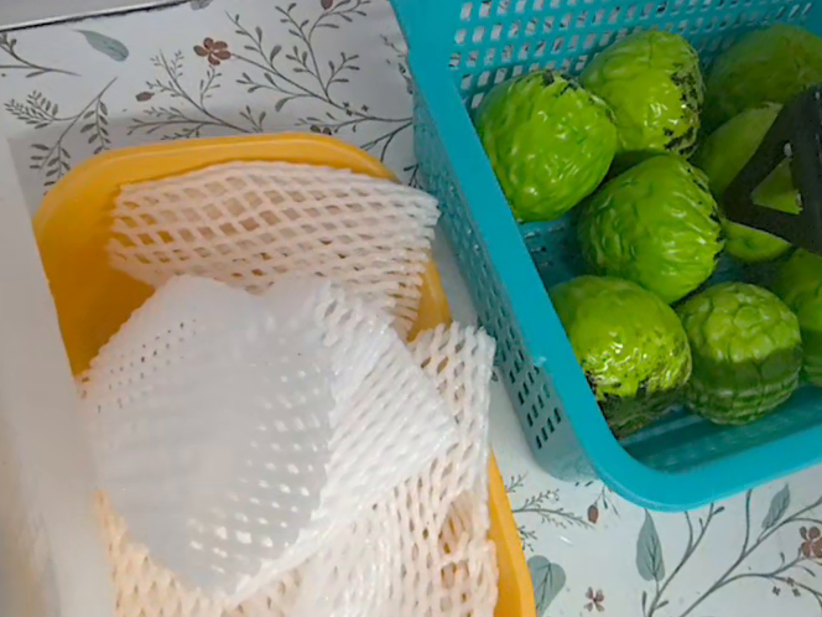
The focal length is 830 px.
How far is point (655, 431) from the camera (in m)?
0.385
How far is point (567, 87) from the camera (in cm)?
41.0
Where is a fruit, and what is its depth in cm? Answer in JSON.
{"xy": [544, 123], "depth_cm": 40.7}
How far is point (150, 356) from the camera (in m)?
0.263
